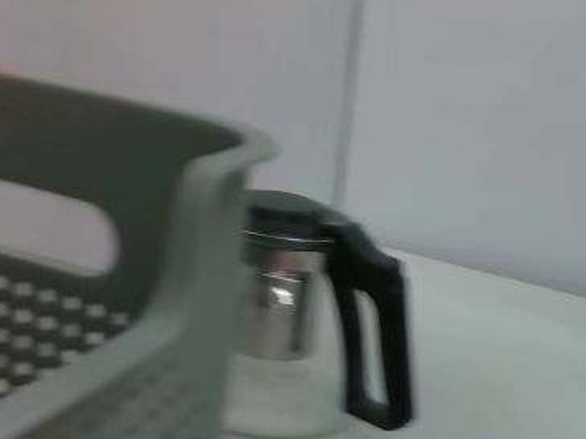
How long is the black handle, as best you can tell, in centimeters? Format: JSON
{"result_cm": 11.0}
